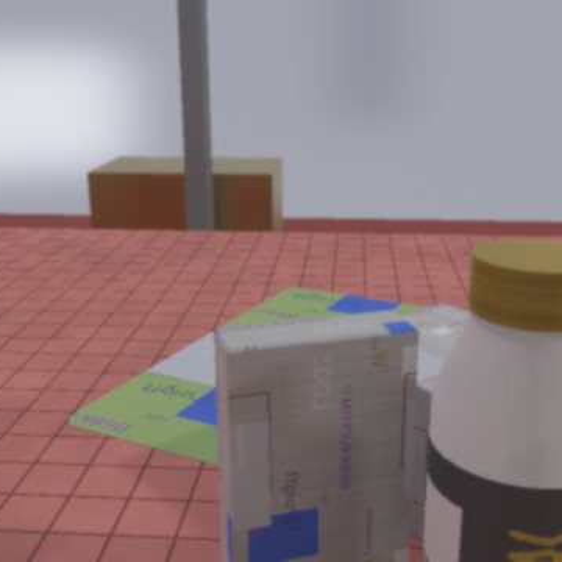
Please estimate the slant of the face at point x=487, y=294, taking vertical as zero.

0 deg

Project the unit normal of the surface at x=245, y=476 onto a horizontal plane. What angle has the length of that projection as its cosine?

0 deg

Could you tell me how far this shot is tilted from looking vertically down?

73 deg

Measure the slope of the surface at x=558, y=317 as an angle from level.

90 deg

